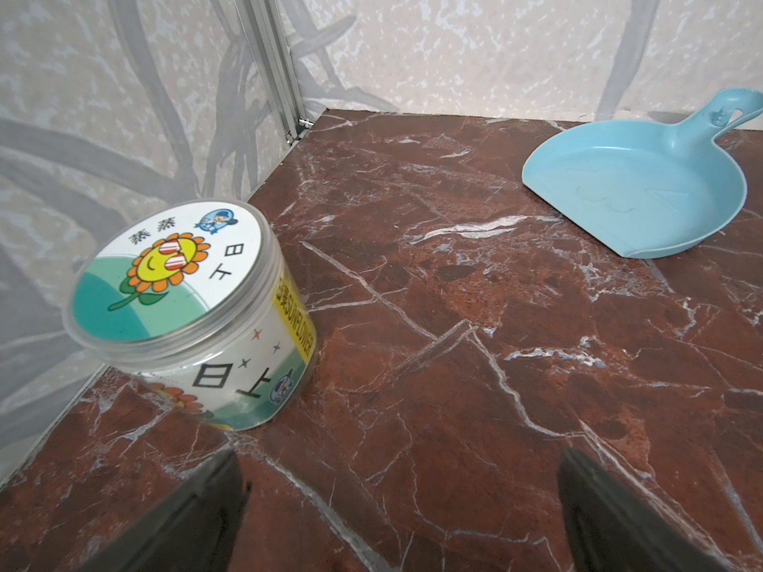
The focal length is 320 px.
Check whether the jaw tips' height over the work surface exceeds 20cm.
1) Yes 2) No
2
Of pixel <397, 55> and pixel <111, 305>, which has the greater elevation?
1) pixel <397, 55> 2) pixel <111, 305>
2
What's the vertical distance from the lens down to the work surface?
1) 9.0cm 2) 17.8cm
2
